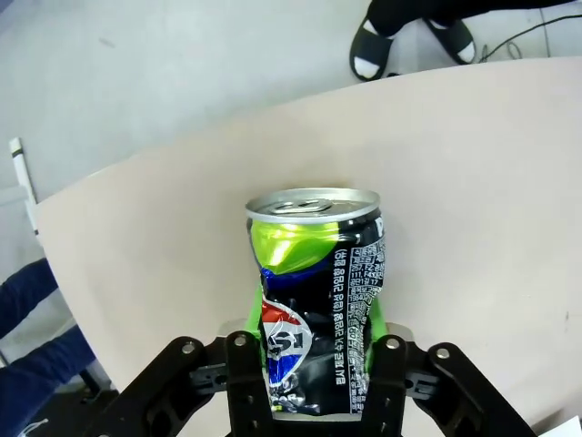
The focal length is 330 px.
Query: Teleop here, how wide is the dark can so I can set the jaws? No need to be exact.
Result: ~4 centimetres
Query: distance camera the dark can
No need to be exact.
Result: ~11 centimetres
